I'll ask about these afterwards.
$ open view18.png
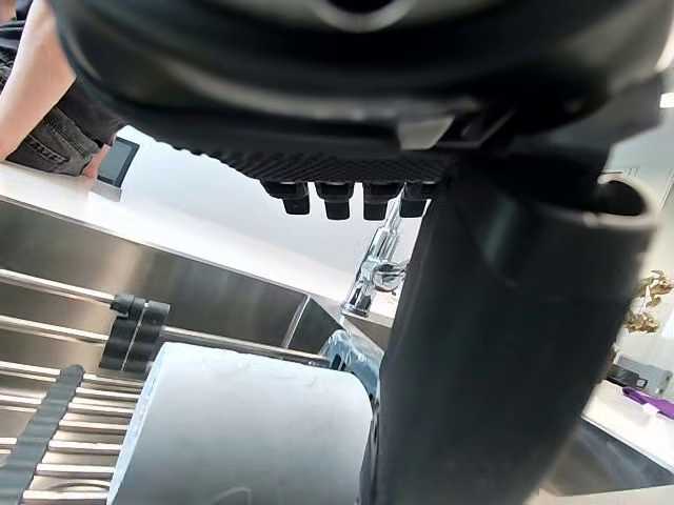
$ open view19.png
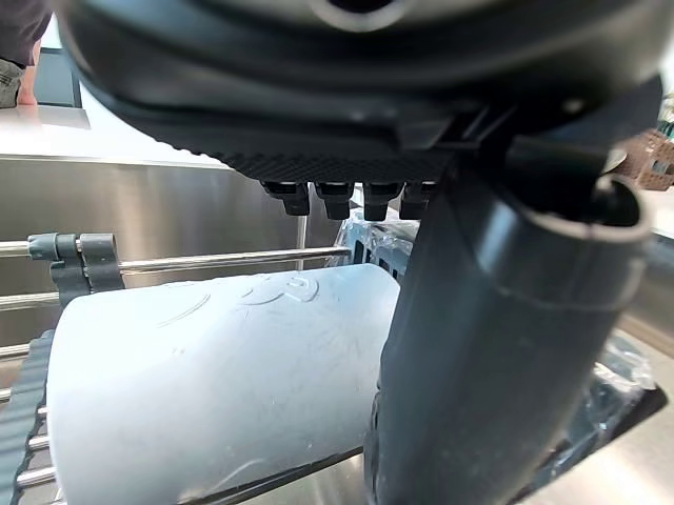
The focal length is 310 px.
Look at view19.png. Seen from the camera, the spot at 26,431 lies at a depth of 111 millimetres.
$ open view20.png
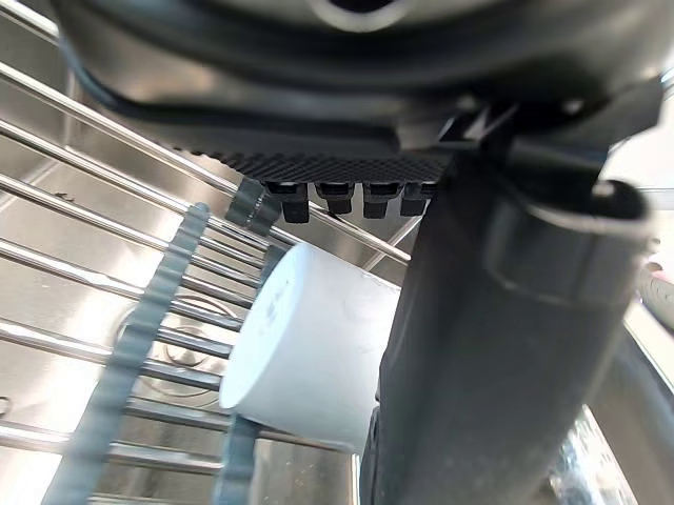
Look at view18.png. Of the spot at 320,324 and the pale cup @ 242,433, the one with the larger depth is the spot at 320,324.
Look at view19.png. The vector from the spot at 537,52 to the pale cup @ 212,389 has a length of 111 millimetres.
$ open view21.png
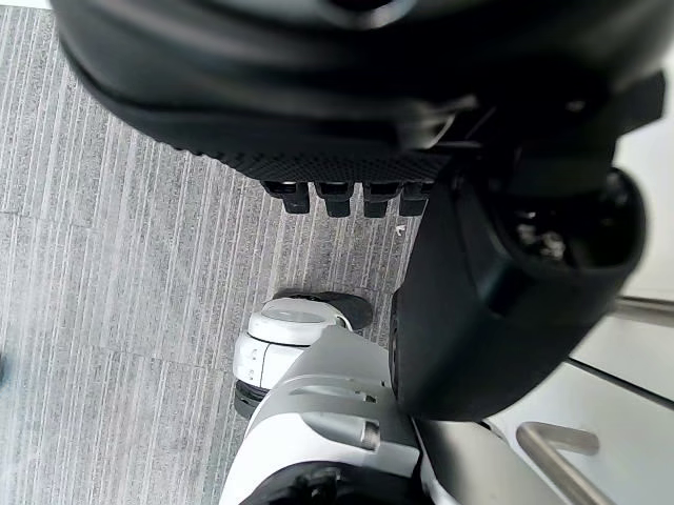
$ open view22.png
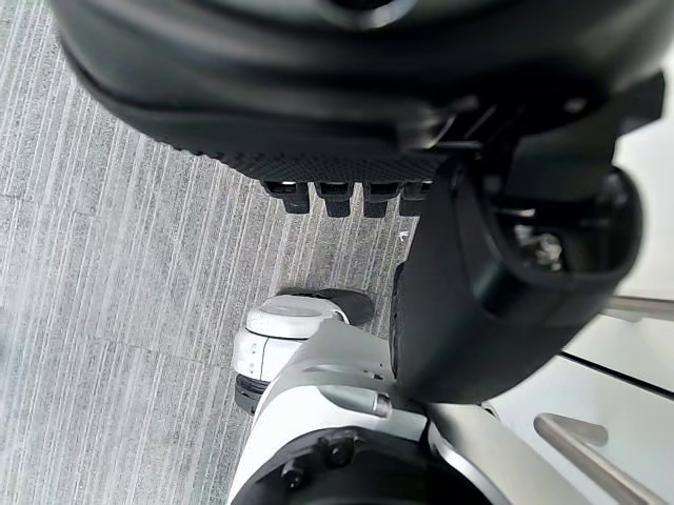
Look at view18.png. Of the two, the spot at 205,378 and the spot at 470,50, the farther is the spot at 205,378.
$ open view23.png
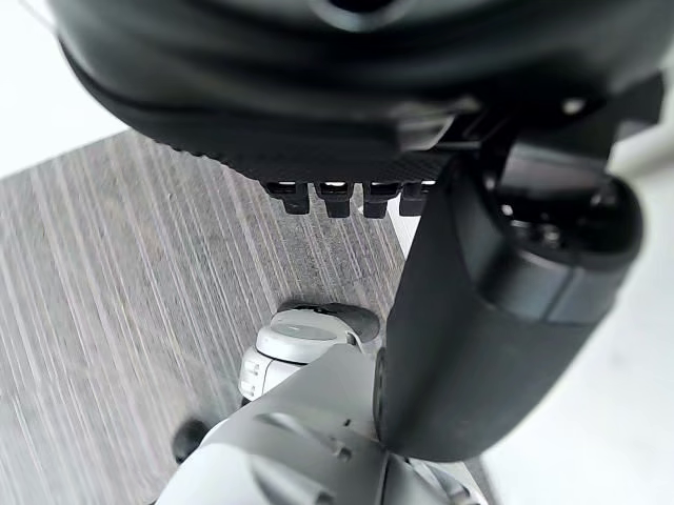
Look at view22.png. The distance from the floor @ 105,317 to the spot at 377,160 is 754 millimetres.
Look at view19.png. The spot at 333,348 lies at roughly 111 millimetres from the camera.
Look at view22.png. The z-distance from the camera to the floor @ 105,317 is 619 millimetres.
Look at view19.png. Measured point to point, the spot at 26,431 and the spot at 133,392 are 61 millimetres apart.
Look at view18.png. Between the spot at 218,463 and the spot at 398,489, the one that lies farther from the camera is the spot at 218,463.
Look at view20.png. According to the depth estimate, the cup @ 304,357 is 109 millimetres from the camera.
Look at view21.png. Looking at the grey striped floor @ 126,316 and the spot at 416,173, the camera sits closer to the spot at 416,173.
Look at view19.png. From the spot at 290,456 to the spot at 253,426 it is 17 millimetres.
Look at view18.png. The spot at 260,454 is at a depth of 124 millimetres.
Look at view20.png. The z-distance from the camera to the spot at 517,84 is 42 millimetres.
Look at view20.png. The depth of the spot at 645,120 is 45 millimetres.
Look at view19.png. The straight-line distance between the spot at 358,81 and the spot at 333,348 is 88 millimetres.
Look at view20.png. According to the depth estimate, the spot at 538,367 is 49 millimetres from the camera.
